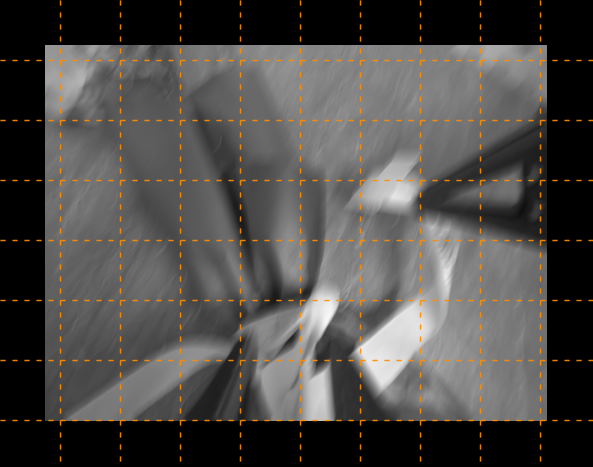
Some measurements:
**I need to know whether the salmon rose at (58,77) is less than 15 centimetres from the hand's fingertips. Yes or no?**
No

